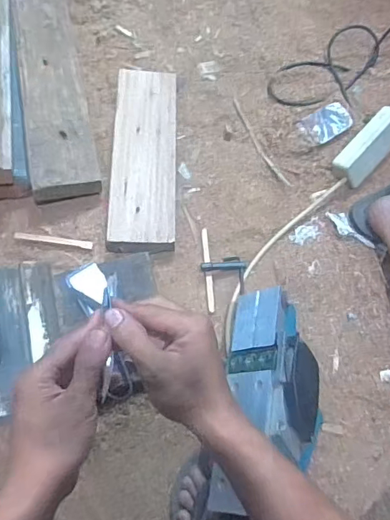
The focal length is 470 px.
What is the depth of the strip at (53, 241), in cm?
77.8
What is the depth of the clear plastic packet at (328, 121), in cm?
88.7
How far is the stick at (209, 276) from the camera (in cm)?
76.3
